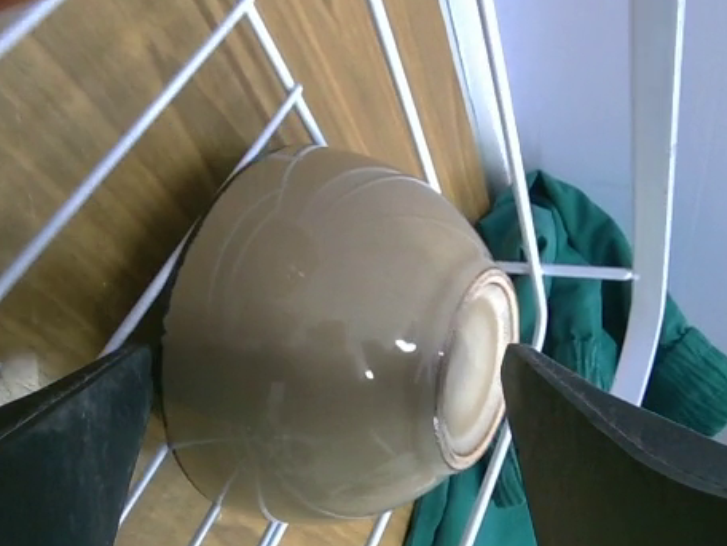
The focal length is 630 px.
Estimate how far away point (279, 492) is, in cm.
14.8
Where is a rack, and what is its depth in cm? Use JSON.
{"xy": [651, 83], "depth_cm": 14.8}
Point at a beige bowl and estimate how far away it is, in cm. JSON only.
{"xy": [341, 320], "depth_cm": 13.5}
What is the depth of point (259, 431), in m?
0.140
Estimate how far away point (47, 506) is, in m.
0.100
